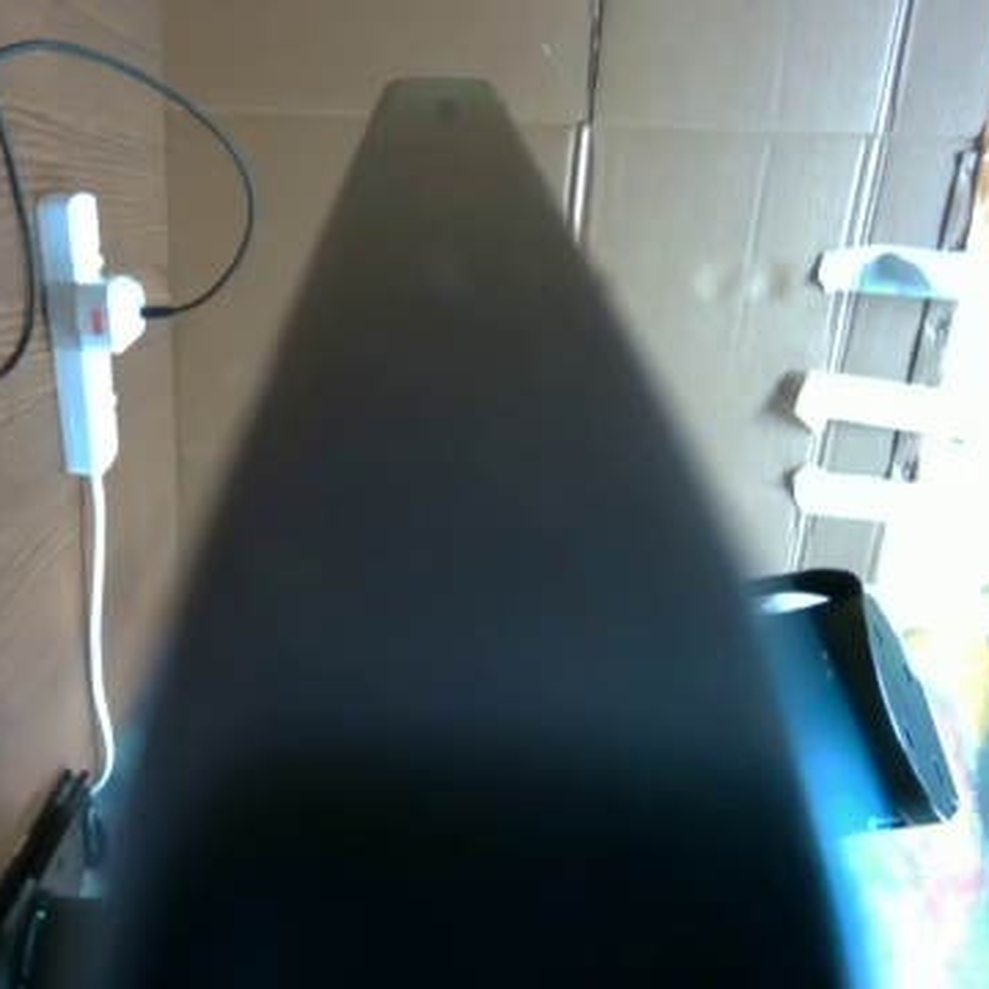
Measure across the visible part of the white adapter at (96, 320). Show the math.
Real span ≈ 20.6 cm
Opposite edges: (81, 193), (114, 460)
Span in pixels = √((114 - 81)² + (460 - 193)²) = 269 px
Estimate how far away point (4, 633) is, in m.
0.582
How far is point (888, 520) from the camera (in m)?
1.067
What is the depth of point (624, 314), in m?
0.998
